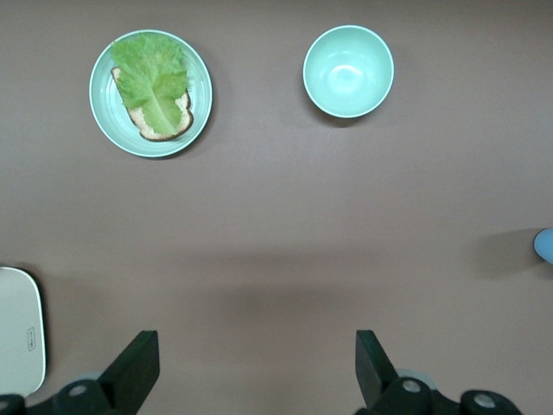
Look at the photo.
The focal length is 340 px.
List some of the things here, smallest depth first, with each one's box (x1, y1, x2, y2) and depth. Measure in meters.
green lettuce leaf: [111, 33, 188, 134]; 0.515 m
bread slice: [111, 67, 194, 142]; 0.533 m
mint green bowl: [303, 25, 394, 118]; 0.536 m
mint green plate: [89, 29, 213, 157]; 0.543 m
white plastic object: [0, 266, 46, 397]; 0.574 m

